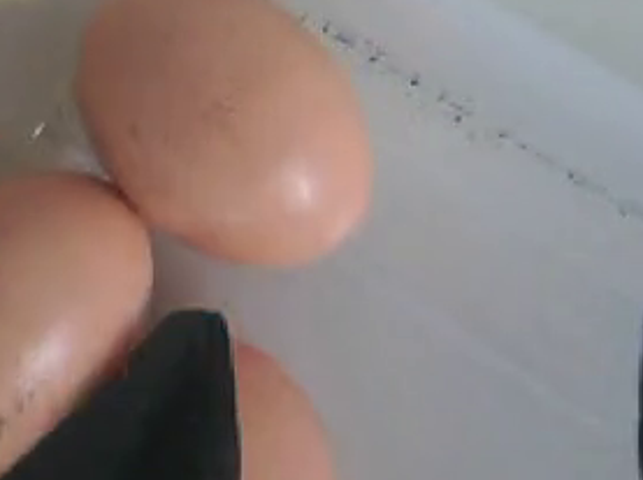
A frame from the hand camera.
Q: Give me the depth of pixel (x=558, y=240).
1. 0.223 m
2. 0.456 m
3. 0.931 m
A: 1
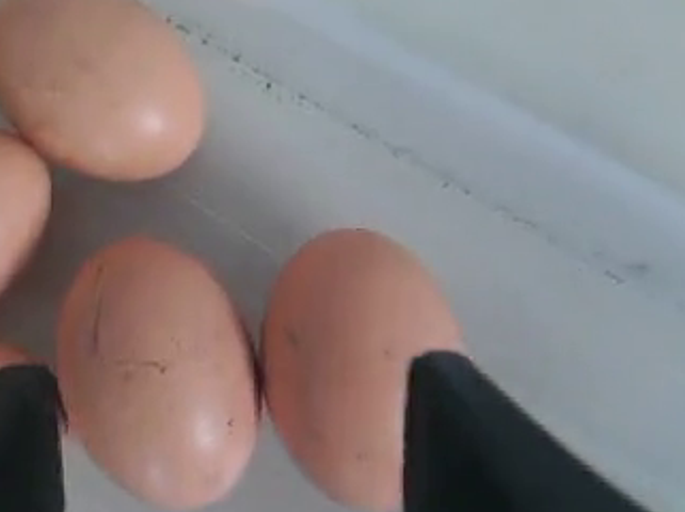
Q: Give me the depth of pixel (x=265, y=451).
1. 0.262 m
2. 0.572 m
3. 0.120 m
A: 1
